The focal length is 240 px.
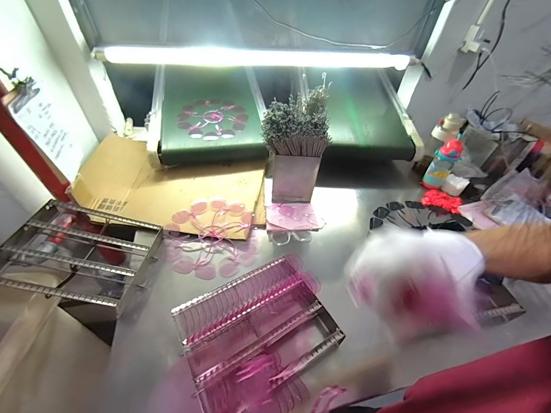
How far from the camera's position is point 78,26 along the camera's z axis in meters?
0.776

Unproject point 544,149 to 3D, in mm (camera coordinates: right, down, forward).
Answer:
(1091, -232, 990)

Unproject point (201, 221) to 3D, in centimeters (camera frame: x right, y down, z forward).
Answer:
(-23.7, 4.9, 77.8)

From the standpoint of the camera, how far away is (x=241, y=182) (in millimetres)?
921

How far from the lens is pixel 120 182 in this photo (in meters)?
0.854

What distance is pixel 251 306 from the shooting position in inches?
21.89

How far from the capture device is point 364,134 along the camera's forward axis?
1.012 metres

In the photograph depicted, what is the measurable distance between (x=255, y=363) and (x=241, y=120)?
34.30 inches

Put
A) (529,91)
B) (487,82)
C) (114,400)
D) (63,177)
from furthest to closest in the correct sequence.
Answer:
(487,82) → (529,91) → (114,400) → (63,177)

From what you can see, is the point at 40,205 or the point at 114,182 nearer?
the point at 40,205

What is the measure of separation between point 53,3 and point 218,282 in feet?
3.146

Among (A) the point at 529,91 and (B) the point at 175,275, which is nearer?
(B) the point at 175,275

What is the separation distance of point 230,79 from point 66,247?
0.893 metres

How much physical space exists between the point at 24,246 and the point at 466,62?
159.3 cm

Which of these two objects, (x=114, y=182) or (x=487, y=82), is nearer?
(x=114, y=182)

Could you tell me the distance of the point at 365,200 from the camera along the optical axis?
95.7 cm

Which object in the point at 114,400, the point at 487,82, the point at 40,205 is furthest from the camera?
the point at 487,82

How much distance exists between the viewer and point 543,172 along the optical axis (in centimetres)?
102.6

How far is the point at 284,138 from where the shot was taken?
2.239 ft

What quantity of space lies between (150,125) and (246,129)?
1.267 ft

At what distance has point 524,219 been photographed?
0.819 metres

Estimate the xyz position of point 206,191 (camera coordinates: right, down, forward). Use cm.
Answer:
(-25.3, -5.6, 89.3)

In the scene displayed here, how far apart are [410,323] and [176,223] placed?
2.320ft
